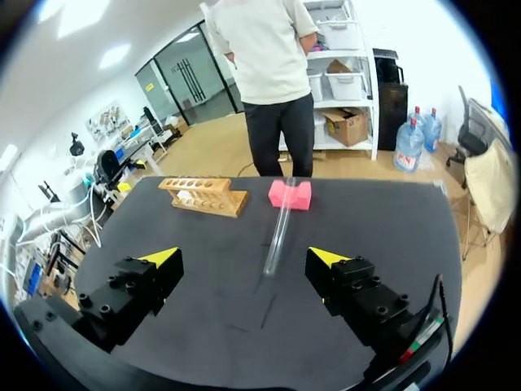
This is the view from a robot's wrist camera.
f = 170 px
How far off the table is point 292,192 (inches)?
Roughly 0.9 inches
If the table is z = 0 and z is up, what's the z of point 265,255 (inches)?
Roughly 0.0 inches
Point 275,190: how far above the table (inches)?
Roughly 1.4 inches
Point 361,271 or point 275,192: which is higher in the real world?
Point 361,271
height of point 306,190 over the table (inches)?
Roughly 1.5 inches
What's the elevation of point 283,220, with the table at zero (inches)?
Roughly 0.0 inches
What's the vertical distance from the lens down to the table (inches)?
Roughly 11.1 inches
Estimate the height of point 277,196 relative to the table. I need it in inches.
Roughly 1.2 inches
